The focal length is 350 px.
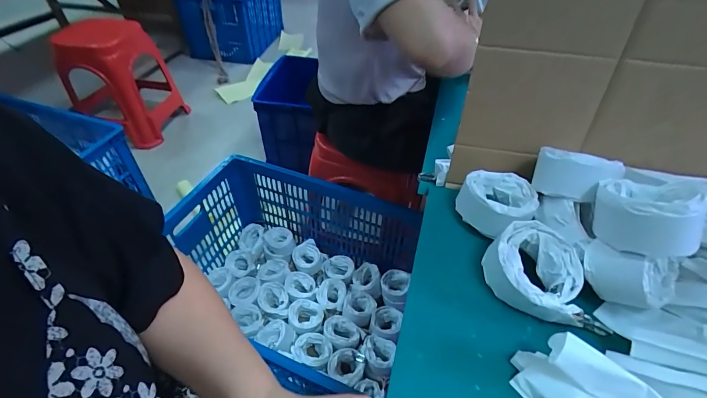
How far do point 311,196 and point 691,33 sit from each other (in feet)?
2.804

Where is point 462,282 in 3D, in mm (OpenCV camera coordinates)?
(133, 101, 429)

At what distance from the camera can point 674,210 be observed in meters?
0.318

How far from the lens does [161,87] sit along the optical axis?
7.156 ft

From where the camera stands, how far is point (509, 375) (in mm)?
351

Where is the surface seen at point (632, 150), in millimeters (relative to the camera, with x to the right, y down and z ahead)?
(371, -65, 467)

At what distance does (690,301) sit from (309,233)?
0.983 meters

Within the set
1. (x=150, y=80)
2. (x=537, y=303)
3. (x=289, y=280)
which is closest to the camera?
(x=537, y=303)

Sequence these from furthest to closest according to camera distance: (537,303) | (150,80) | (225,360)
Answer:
(150,80), (537,303), (225,360)

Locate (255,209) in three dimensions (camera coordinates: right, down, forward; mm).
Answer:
(-345, 36, 1231)

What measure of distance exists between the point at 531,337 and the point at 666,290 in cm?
16.7

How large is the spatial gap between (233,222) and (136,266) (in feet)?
3.193

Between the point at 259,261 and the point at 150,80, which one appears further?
the point at 150,80

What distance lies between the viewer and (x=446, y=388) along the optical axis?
345mm

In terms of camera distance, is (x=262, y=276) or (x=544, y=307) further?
(x=262, y=276)

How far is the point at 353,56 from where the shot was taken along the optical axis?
77.6cm

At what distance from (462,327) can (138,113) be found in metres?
2.052

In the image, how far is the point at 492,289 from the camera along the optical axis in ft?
1.360

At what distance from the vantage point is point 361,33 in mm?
646

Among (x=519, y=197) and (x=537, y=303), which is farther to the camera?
(x=519, y=197)

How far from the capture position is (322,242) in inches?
48.45

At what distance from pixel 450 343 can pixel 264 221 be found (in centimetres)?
97.3

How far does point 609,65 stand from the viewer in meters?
0.417
